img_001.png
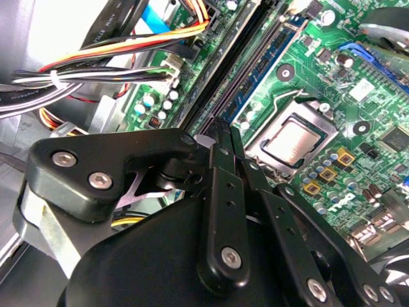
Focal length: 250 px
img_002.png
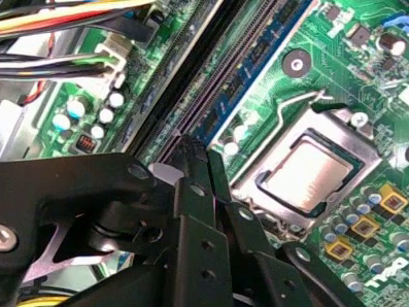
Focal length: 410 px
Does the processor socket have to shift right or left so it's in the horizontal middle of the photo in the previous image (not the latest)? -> left
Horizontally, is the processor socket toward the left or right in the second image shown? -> right
